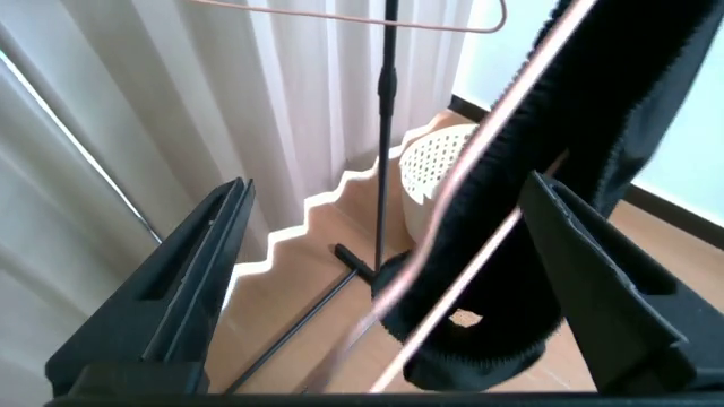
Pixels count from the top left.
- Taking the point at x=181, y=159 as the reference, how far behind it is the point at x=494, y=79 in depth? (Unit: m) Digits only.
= 0.719
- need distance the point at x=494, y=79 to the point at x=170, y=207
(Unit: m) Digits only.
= 1.359
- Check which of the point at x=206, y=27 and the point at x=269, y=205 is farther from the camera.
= point at x=269, y=205
